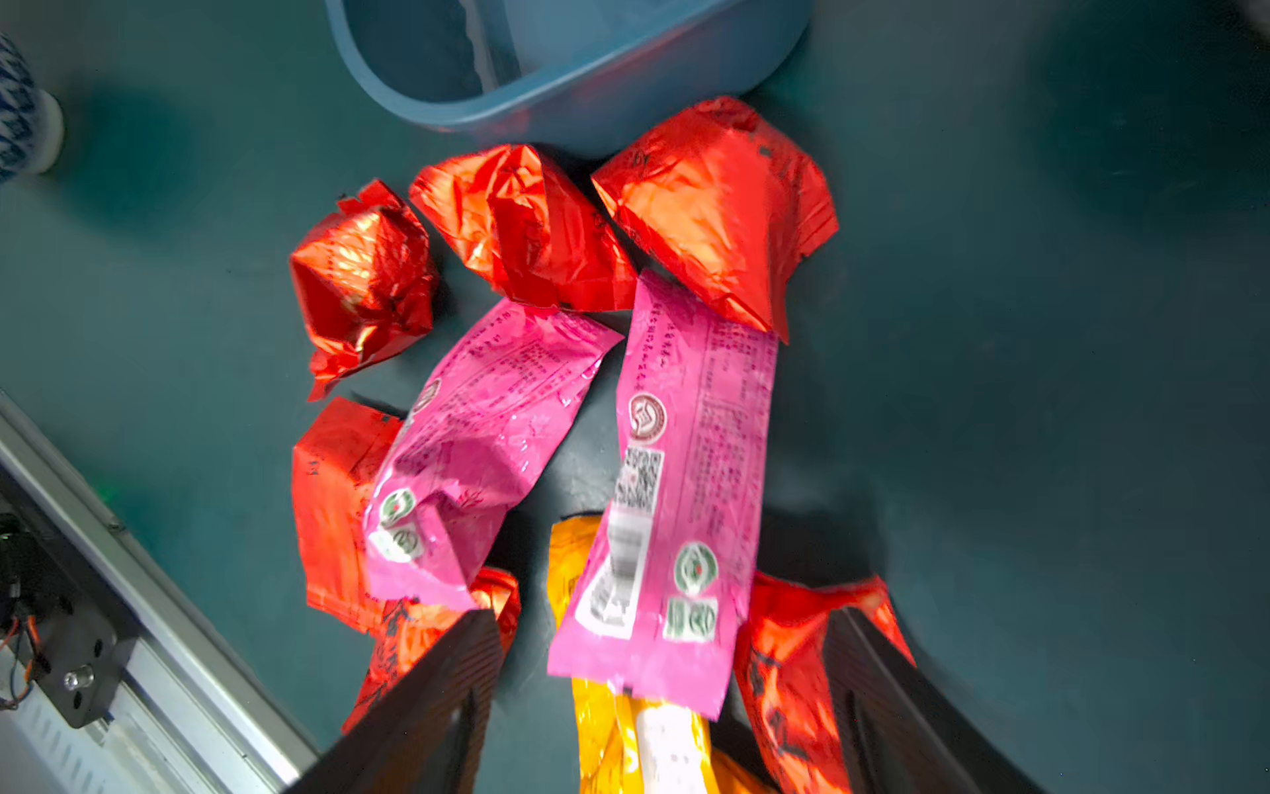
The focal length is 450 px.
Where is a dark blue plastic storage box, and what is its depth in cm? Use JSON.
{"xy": [566, 73], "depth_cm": 12.7}
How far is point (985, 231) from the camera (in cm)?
15.8
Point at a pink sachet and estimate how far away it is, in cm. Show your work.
Location: (487, 425)
Endpoints: (408, 417), (533, 484)
Apparent span = √((533 - 408)² + (484 - 417)²) = 142 px
True span ≈ 5.4 cm
Distance = focal length × true span / apparent span = 450 × 5.4 / 142 = 17.1 cm
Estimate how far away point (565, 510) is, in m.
0.195
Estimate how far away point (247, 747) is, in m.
0.233
